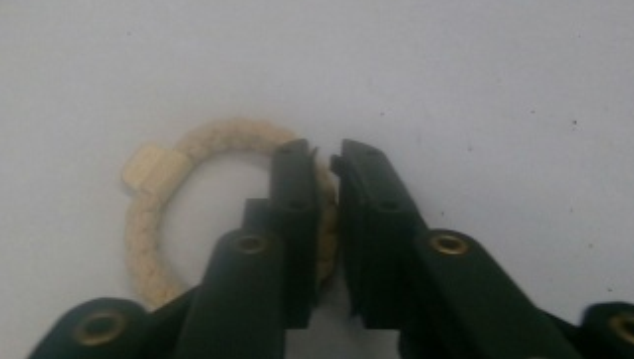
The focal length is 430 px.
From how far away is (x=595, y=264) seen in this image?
4.37 inches

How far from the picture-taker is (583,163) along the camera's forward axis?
0.409ft

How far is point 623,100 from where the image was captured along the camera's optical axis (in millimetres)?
136

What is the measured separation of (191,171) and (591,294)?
10.7cm

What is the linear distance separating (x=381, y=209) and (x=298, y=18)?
0.10m

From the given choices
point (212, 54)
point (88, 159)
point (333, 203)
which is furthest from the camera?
point (212, 54)

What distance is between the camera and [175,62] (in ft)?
0.47

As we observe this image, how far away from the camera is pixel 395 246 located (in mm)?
73

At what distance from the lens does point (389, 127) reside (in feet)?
0.42

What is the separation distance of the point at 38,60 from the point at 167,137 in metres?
0.06

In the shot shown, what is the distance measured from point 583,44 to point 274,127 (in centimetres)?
10.7

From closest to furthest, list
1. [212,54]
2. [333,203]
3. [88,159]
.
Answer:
[333,203] → [88,159] → [212,54]

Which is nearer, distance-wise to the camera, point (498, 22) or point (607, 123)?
point (607, 123)

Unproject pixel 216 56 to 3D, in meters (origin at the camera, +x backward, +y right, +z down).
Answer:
(-0.143, -0.034, -0.042)

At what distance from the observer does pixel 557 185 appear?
4.77 inches

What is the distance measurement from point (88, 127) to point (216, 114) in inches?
1.58

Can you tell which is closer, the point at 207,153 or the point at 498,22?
the point at 207,153

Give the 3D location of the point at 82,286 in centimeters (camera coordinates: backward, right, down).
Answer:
(-10.6, -5.9, 2.7)

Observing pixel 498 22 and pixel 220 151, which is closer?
pixel 220 151

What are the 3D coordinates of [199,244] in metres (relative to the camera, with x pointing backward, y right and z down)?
(-0.111, -0.031, 0.017)

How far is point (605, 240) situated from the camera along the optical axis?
0.11 meters

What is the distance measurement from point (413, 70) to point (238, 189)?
6.9cm

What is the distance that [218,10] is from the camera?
15.4 cm
